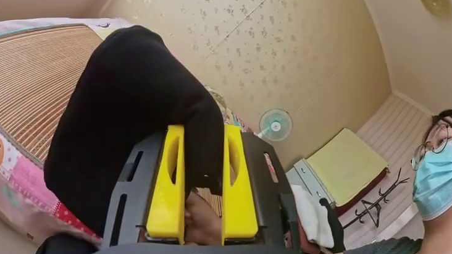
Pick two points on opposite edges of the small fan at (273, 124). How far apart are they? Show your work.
Physical size ≈ 35.6 cm
Edges: (260, 122), (292, 128)
Apparent size = √((292 - 260)² + (128 - 122)²) = 33 px
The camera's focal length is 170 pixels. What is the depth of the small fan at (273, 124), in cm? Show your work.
Distance from the camera = focal length × physical size / apparent size = 170 × 35.6 / 33 = 183.4 cm
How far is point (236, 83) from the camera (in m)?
1.883
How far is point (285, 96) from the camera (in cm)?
197.7
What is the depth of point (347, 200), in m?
1.668
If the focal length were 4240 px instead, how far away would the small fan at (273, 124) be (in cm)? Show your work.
Distance from the camera = focal length × physical size / apparent size = 4240 × 35.6 / 33 = 4574.1 cm
